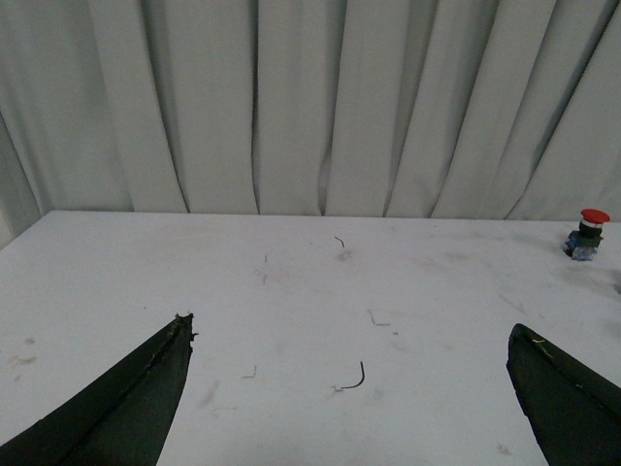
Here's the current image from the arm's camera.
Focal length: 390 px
camera range to the surface at (167,272) = 54.8cm
farthest of the surface at (396,290) and the surface at (417,363) = the surface at (396,290)
the surface at (60,94) observed depth = 56.5cm
d(the surface at (60,94), the surface at (417,363)) = 61.5cm
closest to lens, the surface at (296,15) or the surface at (571,197) = the surface at (296,15)
